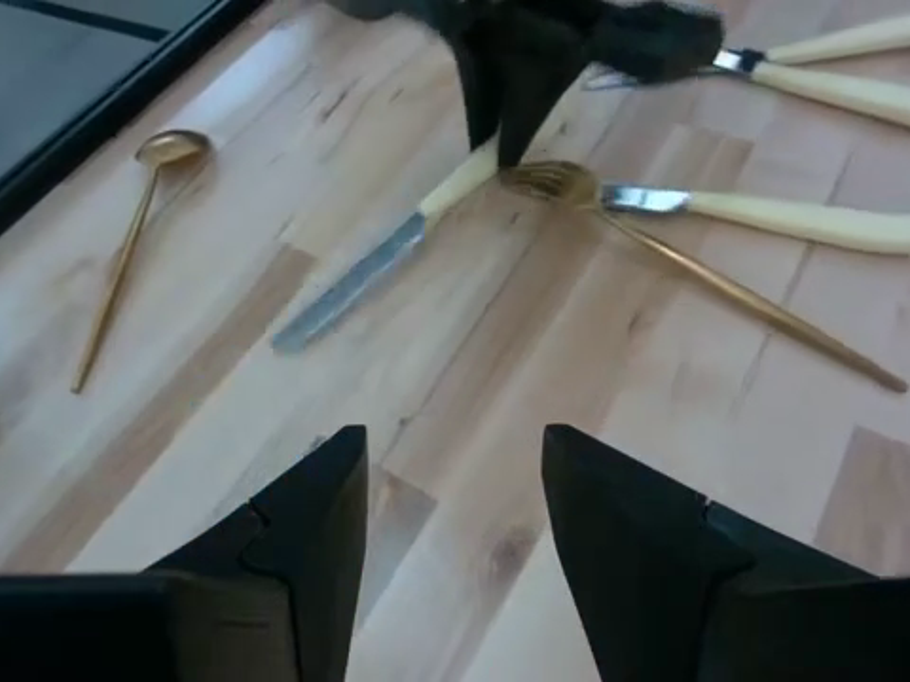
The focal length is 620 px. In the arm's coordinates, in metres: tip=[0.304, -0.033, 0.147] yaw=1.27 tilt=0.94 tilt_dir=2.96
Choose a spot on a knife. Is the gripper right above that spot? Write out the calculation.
Knife: pixel (876, 233)
Spot straight below the gripper: (491, 615)
Error right in the image ~ 0.193 m
Error up in the image ~ 0.158 m
Image right, in the arm's axes = (cos(yaw), sin(yaw)) = (cos(1.27), sin(1.27)) = (0.296, 0.955)
Image up, in the arm's axes = (-sin(yaw), cos(yaw)) = (-0.955, 0.296)
Move = error right * image right + error up * image up = 0.193 * (0.296, 0.955) + 0.158 * (-0.955, 0.296) = (-0.094, 0.231) m
New position = tip + move = (0.304, -0.033) + (-0.094, 0.231) = (0.210, 0.198) m
Distance to move = sqrt((-0.094)**2 + 0.231**2) = 0.249 m
Lined up (within 0.02 m)? 0.249 >= 0.02, so no
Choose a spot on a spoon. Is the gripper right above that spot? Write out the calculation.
Spoon: pixel (177, 144)
Spot straight below the gripper: (491, 615)
Error right in the image ~ -0.186 m
Error up in the image ~ 0.294 m
Image right, in the arm's axes = (cos(yaw), sin(yaw)) = (cos(1.27), sin(1.27)) = (0.296, 0.955)
Image up, in the arm's axes = (-sin(yaw), cos(yaw)) = (-0.955, 0.296)
Move = error right * image right + error up * image up = -0.186 * (0.296, 0.955) + 0.294 * (-0.955, 0.296) = (-0.336, -0.091) m
New position = tip + move = (0.304, -0.033) + (-0.336, -0.091) = (-0.032, -0.124) m
Distance to move = sqrt((-0.336)**2 + (-0.091)**2) = 0.348 m
Lined up (within 0.02 m)? 0.348 >= 0.02, so no
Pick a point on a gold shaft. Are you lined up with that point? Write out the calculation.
Gold shaft: pixel (105, 313)
Spot straight below the gripper: (491, 615)
Error right in the image ~ -0.213 m
Error up in the image ~ 0.170 m
Image right, in the arm's axes = (cos(yaw), sin(yaw)) = (cos(1.27), sin(1.27)) = (0.296, 0.955)
Image up, in the arm's axes = (-sin(yaw), cos(yaw)) = (-0.955, 0.296)
Move = error right * image right + error up * image up = -0.213 * (0.296, 0.955) + 0.170 * (-0.955, 0.296) = (-0.225, -0.153) m
New position = tip + move = (0.304, -0.033) + (-0.225, -0.153) = (0.079, -0.186) m
Distance to move = sqrt((-0.225)**2 + (-0.153)**2) = 0.272 m
Lined up (within 0.02 m)? 0.272 >= 0.02, so no
